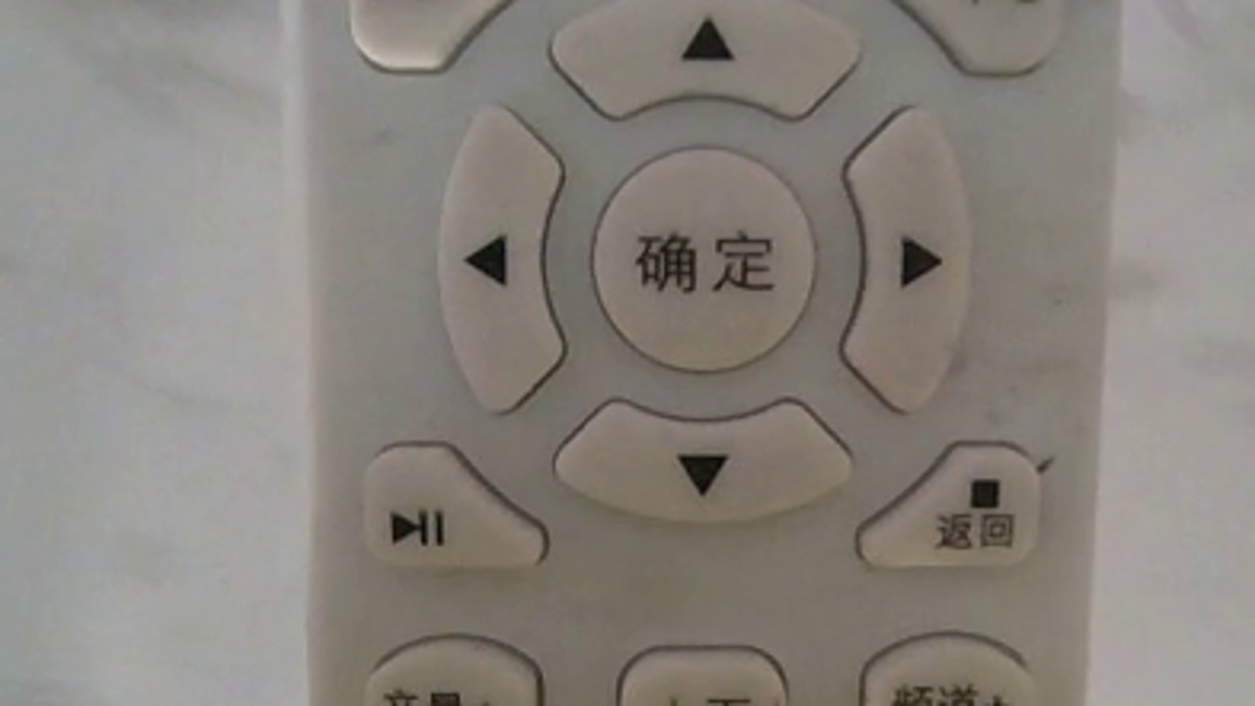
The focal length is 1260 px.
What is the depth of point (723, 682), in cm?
7.5
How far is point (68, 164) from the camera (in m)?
0.314
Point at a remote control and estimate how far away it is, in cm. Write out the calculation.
Location: (704, 4)
Endpoints: (317, 444), (1093, 444)
Apparent span = 1093 - 317 = 776 px
Real span ≈ 4.6 cm
Depth = focal length · real span / apparent span = 1260 · 4.6 / 776 = 7.5 cm
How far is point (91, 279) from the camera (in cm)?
30.8
